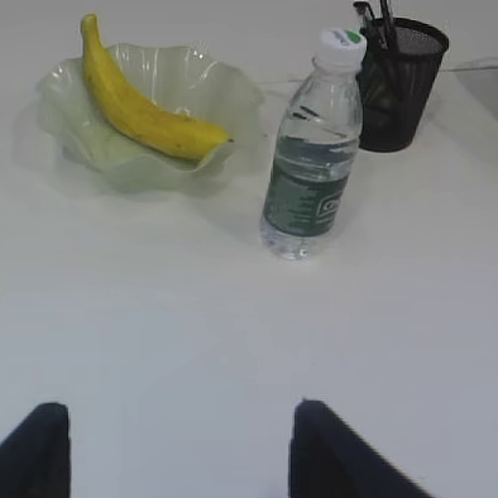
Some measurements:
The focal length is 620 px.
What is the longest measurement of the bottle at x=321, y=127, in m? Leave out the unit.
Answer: 0.179
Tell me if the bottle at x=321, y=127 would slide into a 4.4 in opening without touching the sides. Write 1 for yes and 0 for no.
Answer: 1
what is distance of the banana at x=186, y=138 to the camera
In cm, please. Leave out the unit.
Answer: 57.4
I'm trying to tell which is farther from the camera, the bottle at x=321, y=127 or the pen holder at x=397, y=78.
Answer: pen holder
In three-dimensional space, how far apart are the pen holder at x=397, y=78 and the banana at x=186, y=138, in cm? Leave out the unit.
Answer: 20.5
